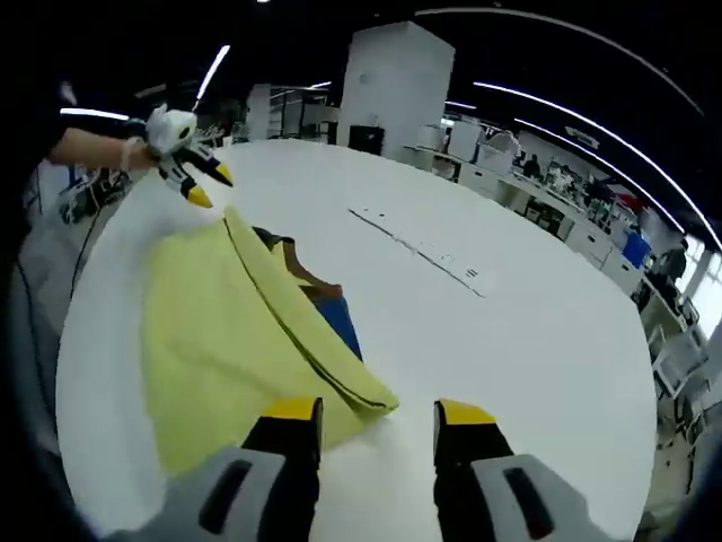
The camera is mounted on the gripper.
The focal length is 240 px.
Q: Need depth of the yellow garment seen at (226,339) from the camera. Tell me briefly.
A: The camera sees the yellow garment seen at (226,339) at a depth of 7.1 inches.
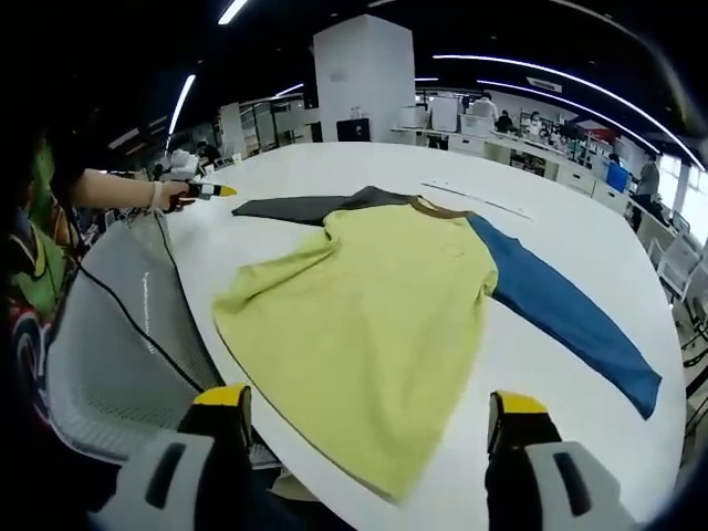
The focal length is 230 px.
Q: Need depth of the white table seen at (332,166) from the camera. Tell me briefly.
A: The camera sees the white table seen at (332,166) at a depth of 30.4 inches.
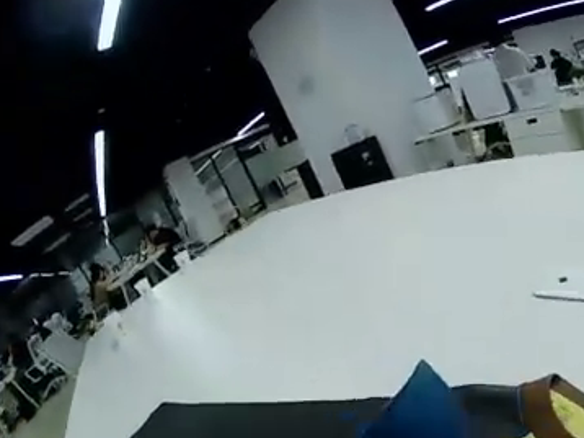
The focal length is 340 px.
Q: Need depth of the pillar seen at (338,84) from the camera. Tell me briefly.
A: The camera sees the pillar seen at (338,84) at a depth of 104.6 inches.
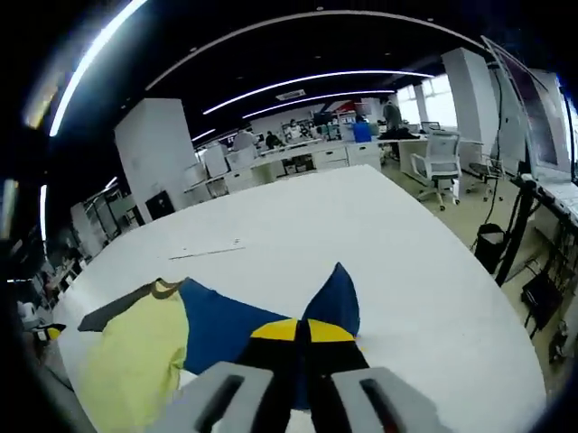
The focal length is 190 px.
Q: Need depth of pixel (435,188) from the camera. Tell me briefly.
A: The camera sees pixel (435,188) at a depth of 71.7 inches.
